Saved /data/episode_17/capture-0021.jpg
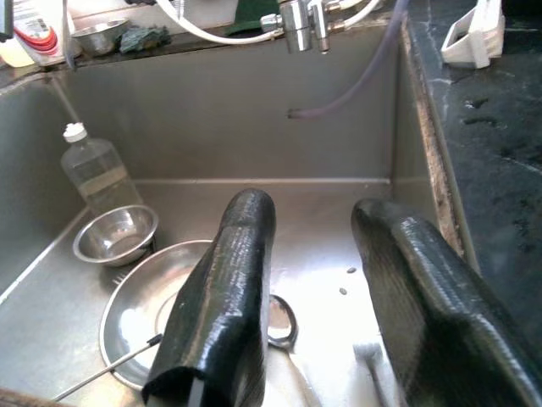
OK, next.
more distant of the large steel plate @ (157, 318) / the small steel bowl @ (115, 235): small steel bowl
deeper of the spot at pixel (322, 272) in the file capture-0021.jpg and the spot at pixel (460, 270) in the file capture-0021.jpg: spot at pixel (322, 272) in the file capture-0021.jpg
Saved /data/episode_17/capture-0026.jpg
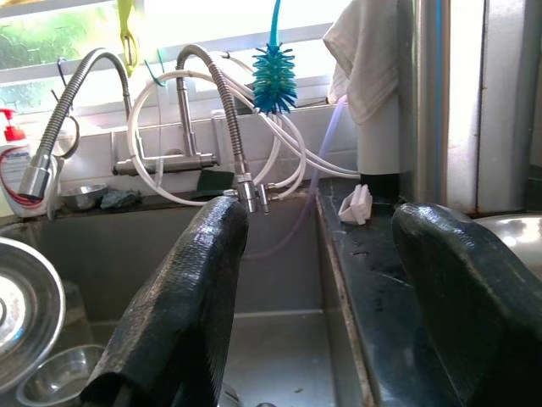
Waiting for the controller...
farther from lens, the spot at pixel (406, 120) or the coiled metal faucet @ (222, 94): coiled metal faucet @ (222, 94)
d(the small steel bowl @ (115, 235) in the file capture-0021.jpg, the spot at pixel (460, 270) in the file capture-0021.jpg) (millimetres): 489
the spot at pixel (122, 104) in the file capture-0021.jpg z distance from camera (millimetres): 497
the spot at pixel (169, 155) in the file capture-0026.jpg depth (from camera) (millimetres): 595
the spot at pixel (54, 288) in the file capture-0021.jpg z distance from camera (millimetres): 450
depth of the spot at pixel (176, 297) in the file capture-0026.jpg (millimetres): 58
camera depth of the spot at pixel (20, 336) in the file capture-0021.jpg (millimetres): 403
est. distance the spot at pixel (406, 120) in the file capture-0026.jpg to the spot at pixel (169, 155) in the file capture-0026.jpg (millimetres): 401
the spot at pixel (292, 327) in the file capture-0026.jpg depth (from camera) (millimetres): 551
